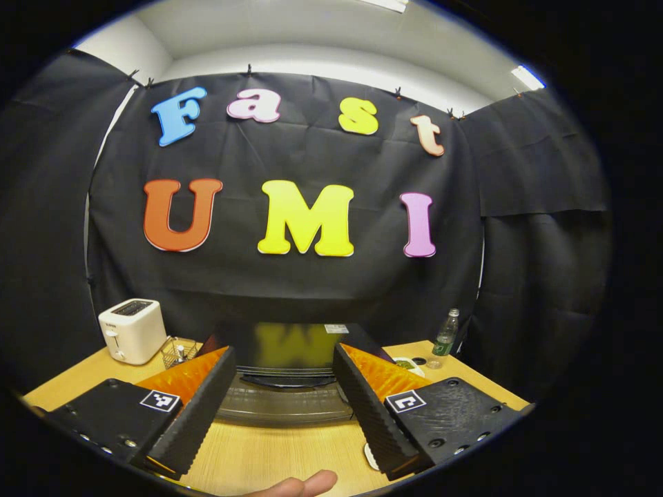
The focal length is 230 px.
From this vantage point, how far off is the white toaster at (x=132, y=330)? 298 millimetres
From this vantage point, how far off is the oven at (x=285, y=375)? 229 millimetres
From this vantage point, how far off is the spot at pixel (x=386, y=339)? 767 millimetres
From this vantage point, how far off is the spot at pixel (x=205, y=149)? 622 millimetres
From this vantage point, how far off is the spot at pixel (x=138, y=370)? 284 millimetres
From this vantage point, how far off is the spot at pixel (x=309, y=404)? 303 millimetres
